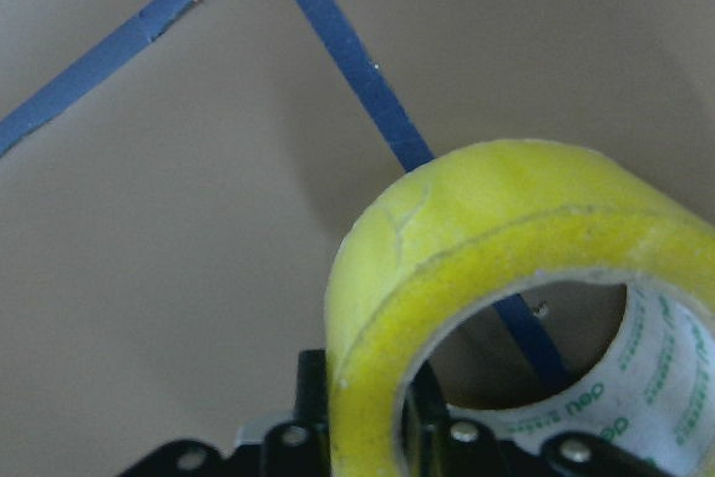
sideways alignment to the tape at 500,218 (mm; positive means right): 26
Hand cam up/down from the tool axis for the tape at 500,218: up
